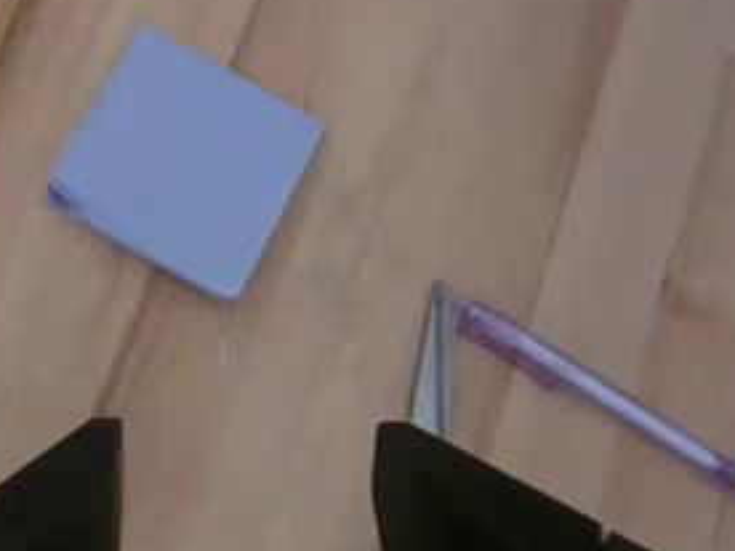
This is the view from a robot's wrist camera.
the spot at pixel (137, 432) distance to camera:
0.288 metres.
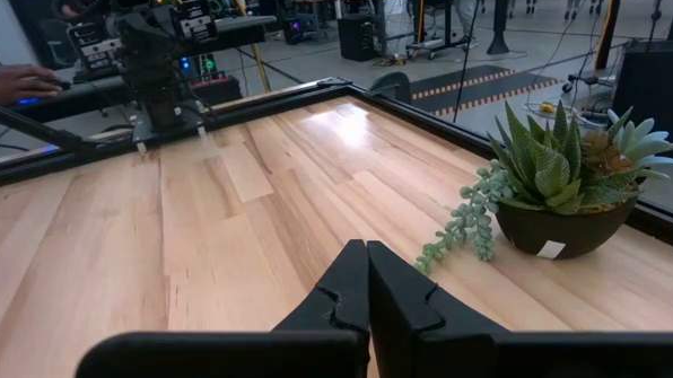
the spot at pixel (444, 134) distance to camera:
0.530 metres.
